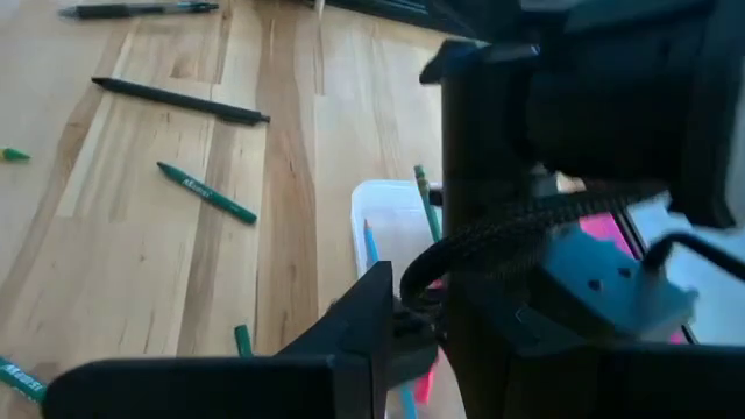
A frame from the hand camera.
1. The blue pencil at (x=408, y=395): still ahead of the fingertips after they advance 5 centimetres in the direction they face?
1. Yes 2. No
1. Yes
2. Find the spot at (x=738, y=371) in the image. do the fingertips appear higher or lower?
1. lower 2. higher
2. higher
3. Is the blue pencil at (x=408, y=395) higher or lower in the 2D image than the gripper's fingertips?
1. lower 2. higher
1. lower
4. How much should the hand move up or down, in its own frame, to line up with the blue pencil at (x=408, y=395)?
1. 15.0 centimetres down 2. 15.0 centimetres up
1. 15.0 centimetres down
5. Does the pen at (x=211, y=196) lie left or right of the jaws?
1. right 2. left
2. left
